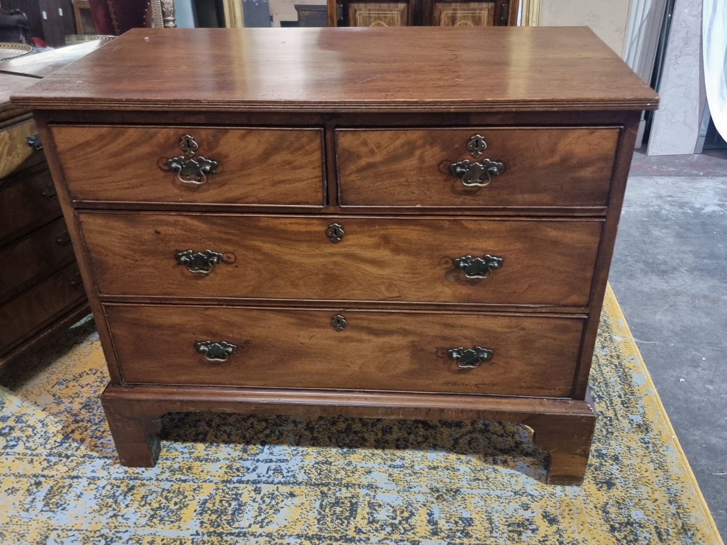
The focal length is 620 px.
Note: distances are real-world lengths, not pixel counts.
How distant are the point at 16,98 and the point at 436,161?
786mm

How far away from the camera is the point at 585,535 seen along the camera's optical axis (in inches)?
53.6

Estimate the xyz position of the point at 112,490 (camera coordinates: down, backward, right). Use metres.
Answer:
(0.53, -1.49, -0.61)

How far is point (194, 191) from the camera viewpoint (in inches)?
48.4

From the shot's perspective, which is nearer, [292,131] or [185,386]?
[292,131]

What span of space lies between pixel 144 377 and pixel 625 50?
2.93 meters

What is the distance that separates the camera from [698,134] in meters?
3.25

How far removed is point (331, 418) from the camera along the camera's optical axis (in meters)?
1.69

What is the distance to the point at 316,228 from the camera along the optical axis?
4.11ft

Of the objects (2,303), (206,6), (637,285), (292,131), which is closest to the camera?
(292,131)

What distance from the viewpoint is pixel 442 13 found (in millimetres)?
2977

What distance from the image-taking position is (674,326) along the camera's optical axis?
203cm

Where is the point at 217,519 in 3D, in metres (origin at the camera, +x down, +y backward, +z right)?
(0.57, -1.42, -0.34)

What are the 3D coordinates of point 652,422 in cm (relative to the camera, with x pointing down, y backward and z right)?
(40, -164, 77)

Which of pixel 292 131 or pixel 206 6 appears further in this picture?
pixel 206 6

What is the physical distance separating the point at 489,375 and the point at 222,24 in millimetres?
2673

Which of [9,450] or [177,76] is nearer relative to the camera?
[177,76]

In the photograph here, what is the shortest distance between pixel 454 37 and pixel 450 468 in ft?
3.58

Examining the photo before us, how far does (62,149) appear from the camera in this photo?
1.20 m

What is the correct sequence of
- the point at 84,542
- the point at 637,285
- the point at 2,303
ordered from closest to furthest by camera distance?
the point at 84,542 → the point at 2,303 → the point at 637,285

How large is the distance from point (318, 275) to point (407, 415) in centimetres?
41

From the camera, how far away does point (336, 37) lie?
63.0 inches

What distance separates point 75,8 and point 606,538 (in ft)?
9.42
